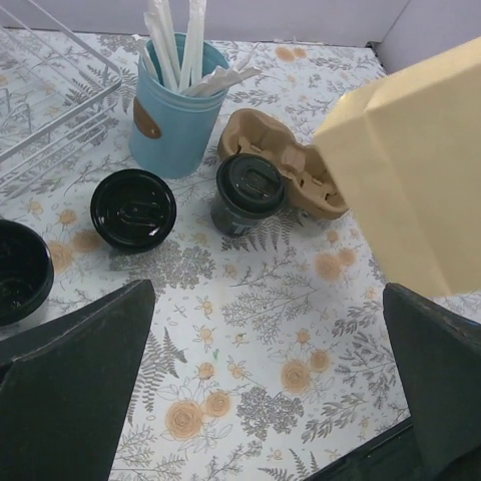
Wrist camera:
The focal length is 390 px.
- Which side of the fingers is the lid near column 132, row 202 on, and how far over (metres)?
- Left by 0.155 metres
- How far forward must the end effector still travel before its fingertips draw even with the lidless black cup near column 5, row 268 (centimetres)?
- 14.1 centimetres
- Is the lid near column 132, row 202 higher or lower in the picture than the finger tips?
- Higher
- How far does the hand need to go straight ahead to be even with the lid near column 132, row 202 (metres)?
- 0.235 metres
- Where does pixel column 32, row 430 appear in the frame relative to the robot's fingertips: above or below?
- Below
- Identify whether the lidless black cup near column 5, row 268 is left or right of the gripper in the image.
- Left
